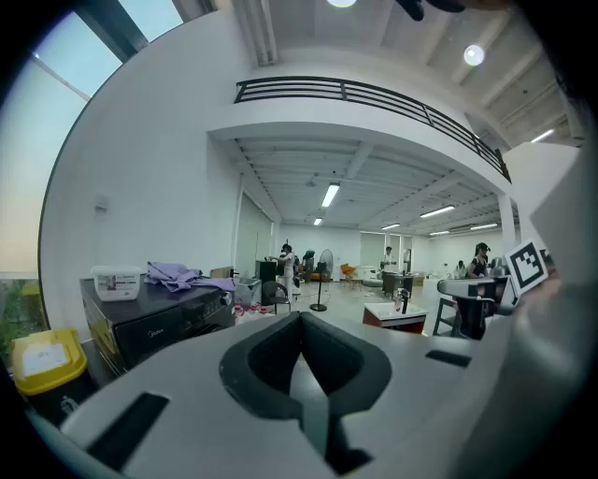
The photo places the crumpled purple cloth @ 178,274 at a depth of 0.52 m.
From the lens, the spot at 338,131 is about 1.33 m away.
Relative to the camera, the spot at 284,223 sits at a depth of 5.17 m.
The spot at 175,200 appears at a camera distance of 1.08 m.
